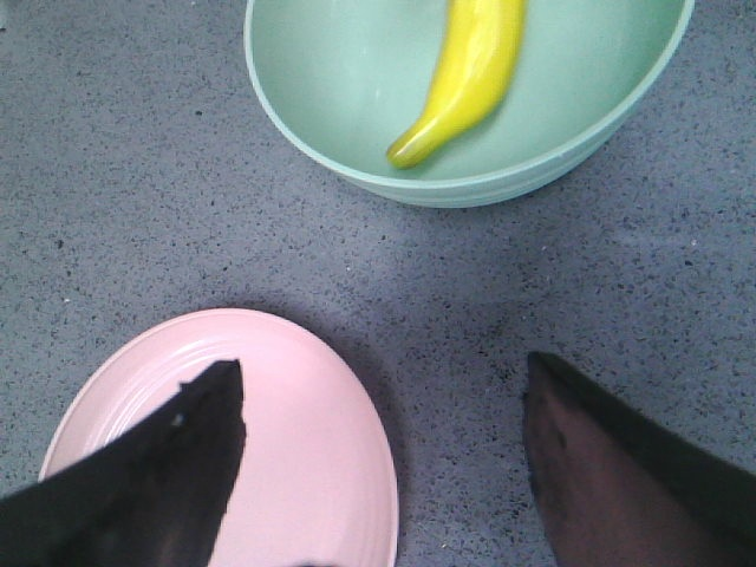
right shift needed to reach the green bowl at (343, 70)? Return a boolean.
=> False
How far past the fingertips, in the pointing direction, is the banana? Answer in a sentence.
=> The banana is 19.9 centimeters ahead.
How far is the banana displaced sideways from the gripper fingers? Tell me briefly.
=> Close to 4.9 centimeters right.
Teleop check — nudging the hand 28 centimeters forward, would it still be short of the plate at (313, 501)? Return a boolean.
=> False
Find the left/right offset of the plate relative to the tips of the gripper. Tell me briefly.
=> Probably 3.0 centimeters left.
In the gripper's camera frame: up or down to point at the green bowl? Answer in a sentence.
=> Nudge it up.
From the gripper's perspective, how far above or below its aim is the plate? Answer in a sentence.
=> The plate is 14.1 centimeters down.
What is the distance between the camera and the green bowl? Tell me briefly.
=> About 31.6 centimeters from the camera.
